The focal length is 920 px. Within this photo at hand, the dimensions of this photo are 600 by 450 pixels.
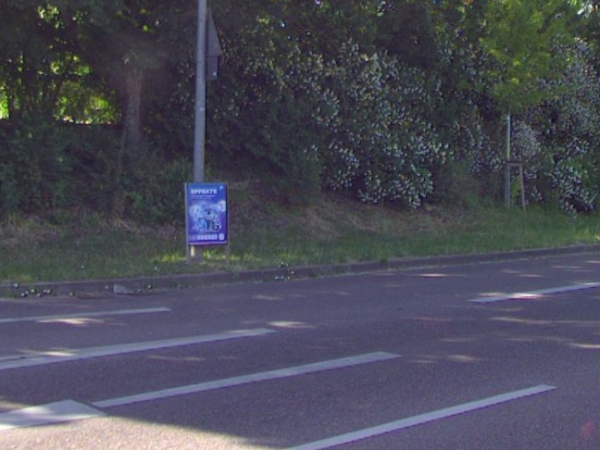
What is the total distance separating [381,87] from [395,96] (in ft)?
2.94

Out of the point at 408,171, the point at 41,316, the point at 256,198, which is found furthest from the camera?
the point at 408,171

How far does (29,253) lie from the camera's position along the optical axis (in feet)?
43.3

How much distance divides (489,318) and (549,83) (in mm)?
14260

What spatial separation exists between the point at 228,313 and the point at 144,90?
25.3 feet

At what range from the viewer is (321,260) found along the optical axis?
46.7 feet

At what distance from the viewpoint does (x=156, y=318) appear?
9344mm

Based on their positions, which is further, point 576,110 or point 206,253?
point 576,110

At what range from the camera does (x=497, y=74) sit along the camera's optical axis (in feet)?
84.3

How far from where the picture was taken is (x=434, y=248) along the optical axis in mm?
16088

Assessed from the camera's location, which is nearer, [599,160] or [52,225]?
[52,225]

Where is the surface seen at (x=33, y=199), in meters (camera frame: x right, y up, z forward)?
(-4.46, 0.40, 15.02)

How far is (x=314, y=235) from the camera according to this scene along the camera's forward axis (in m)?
17.1

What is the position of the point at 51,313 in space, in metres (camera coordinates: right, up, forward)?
(-2.61, -0.90, 9.51)

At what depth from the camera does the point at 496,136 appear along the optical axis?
25786 mm

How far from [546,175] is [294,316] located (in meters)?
15.8

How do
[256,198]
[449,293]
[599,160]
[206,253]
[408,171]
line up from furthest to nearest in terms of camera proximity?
[599,160]
[408,171]
[256,198]
[206,253]
[449,293]

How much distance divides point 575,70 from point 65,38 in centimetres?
1661

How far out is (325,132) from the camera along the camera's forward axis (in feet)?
66.8

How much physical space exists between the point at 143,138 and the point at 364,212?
4922 millimetres

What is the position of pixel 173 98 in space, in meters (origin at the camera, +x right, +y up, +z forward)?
(-2.61, 2.51, 18.63)

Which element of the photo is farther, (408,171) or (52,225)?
(408,171)

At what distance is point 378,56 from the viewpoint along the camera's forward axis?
76.5 feet
